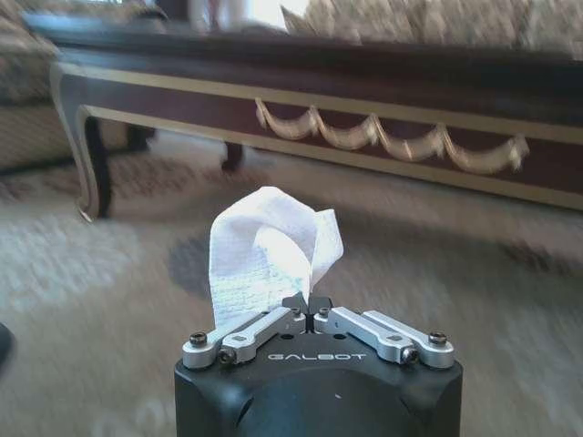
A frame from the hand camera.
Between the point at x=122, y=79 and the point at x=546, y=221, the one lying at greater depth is the point at x=546, y=221.
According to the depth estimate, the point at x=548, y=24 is 1.834 m from the camera.
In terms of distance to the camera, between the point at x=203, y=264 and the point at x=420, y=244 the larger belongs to the point at x=420, y=244.
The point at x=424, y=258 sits 1.018 m from the camera.
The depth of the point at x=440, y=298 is 0.836 m.
